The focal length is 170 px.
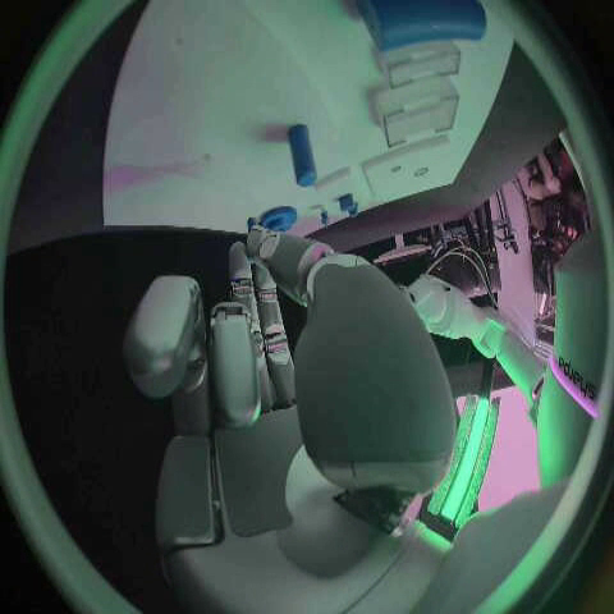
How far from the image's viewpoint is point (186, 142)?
0.087m

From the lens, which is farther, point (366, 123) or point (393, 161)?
point (393, 161)

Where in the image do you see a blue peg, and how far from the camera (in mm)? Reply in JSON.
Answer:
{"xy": [302, 154], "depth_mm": 104}

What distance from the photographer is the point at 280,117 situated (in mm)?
97

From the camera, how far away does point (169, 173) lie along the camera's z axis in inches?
4.15

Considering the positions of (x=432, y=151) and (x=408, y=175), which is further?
(x=408, y=175)

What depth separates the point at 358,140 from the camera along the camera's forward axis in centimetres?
13.7

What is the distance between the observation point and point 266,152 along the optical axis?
0.129m

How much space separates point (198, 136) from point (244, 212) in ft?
0.481

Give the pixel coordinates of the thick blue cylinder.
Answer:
(422,23)

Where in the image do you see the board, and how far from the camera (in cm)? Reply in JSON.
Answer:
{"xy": [218, 128], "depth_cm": 8.9}

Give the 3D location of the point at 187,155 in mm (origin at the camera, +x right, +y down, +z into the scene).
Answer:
(-91, -95, 98)

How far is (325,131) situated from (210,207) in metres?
0.155

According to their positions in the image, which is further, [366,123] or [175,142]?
[366,123]

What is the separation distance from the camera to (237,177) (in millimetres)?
150

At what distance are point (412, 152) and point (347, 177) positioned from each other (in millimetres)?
86

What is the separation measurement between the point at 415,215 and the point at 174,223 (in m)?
0.553

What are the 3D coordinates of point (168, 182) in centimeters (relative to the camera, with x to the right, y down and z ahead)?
(-12.3, -9.1, 11.4)

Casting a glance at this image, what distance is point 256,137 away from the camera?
0.109 metres

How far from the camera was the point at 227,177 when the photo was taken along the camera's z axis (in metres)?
0.144
